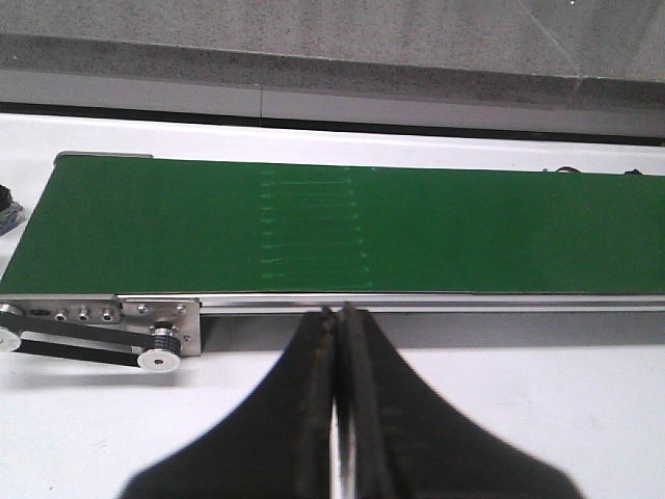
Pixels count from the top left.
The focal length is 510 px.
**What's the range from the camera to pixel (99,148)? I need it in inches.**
About 21.8 in.

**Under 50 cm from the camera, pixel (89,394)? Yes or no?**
yes

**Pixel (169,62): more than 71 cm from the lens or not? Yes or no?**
no

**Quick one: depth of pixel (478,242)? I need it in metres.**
Estimated at 0.413 m.

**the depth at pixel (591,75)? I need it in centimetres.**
It's 60.2 cm away.

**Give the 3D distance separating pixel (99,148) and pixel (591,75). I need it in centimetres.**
My estimate is 56.5 cm.

